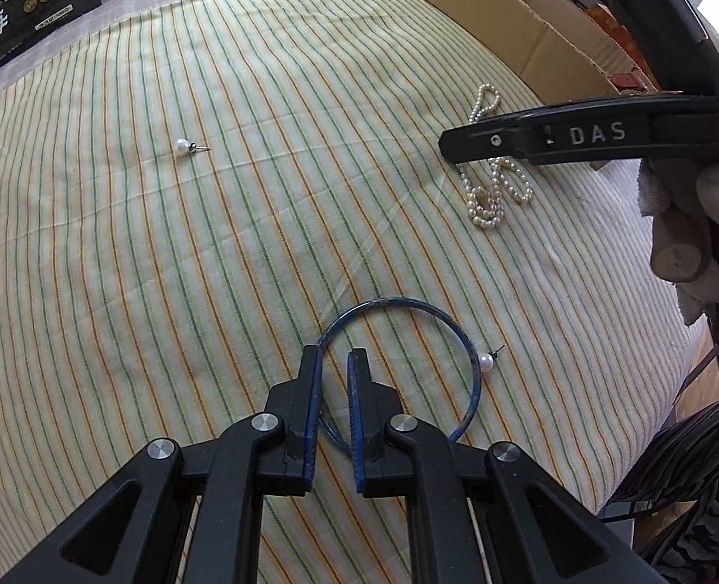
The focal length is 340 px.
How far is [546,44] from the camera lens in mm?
167

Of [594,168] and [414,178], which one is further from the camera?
[594,168]

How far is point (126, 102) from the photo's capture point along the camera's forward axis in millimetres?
136

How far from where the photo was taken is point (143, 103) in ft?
0.453

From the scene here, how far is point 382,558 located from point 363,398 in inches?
3.27

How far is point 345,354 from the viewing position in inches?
5.07

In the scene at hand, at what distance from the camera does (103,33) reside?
14.8 cm

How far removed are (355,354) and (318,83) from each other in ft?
0.488

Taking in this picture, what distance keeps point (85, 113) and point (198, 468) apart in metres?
0.207

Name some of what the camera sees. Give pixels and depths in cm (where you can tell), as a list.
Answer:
- black printed bag (5, 11)
- pearl stud earring (485, 361): 13.5 cm
- blue bangle (417, 315)
- striped cloth (167, 255): 12.2 cm

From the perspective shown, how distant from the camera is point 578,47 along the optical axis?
9.56 inches

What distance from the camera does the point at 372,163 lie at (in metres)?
0.154

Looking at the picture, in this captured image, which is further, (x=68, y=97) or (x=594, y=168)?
(x=594, y=168)

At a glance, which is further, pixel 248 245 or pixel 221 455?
pixel 248 245

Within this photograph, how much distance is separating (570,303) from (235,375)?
169mm

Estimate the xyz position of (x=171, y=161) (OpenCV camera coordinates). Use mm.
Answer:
(-89, -62, 133)

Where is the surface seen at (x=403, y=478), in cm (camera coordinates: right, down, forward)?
(1.1, 4.3, 6.8)

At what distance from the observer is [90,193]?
120mm
